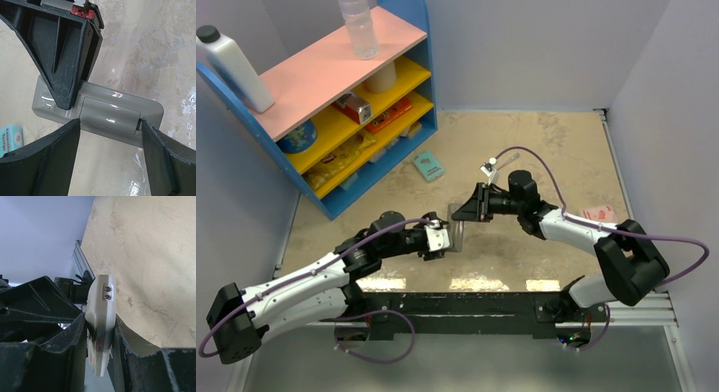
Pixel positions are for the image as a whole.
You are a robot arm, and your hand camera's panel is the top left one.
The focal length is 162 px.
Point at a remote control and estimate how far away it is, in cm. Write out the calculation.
Location: (150, 111)
Edge pixels: (90, 132), (103, 87)
Span in pixels = √((103 − 90)² + (132 − 87)²) = 47 px
Real span ≈ 4.6 cm
Depth = focal length × real span ÷ span in pixels = 162 × 4.6 ÷ 47 = 15.9 cm
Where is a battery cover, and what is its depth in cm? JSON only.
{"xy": [109, 117], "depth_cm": 15.2}
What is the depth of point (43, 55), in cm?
14.5
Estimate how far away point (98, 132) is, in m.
0.159
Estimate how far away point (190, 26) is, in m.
0.324
